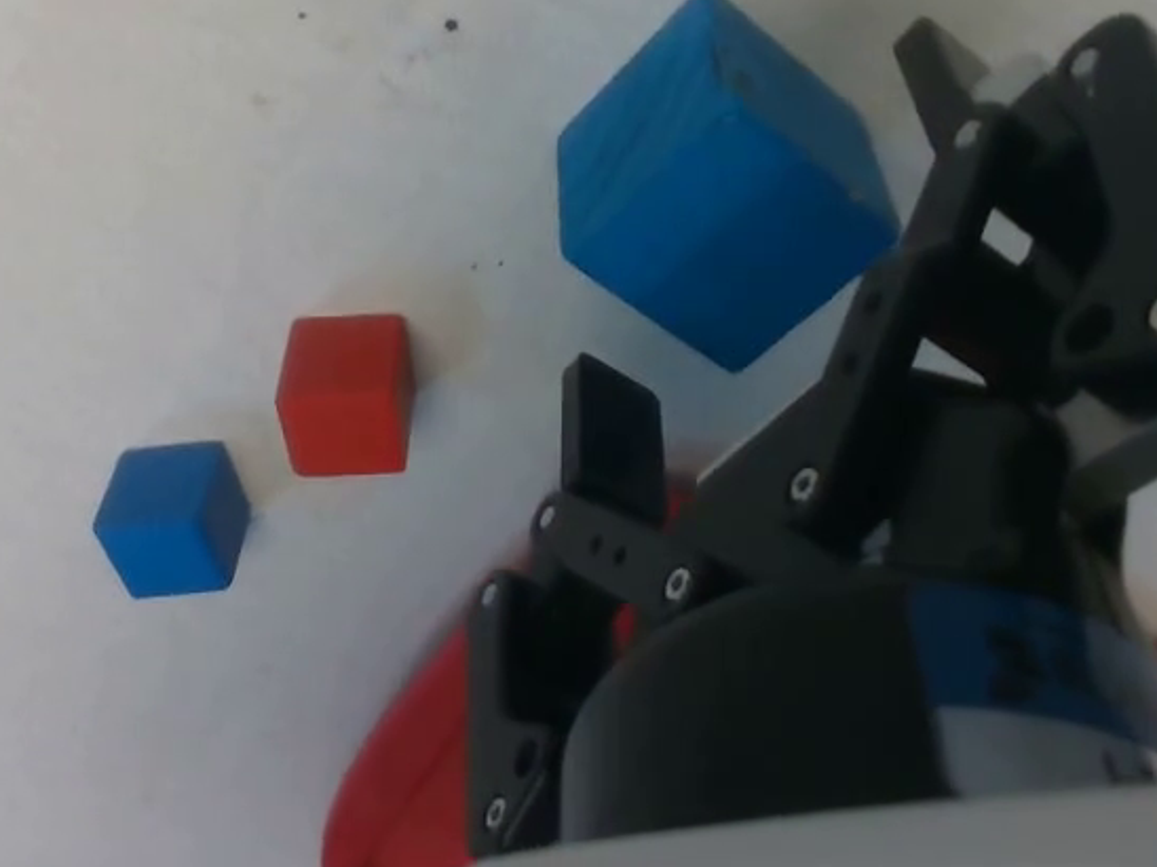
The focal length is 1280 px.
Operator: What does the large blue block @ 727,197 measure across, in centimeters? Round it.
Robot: 7 centimetres
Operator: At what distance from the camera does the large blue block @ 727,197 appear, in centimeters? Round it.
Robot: 25 centimetres
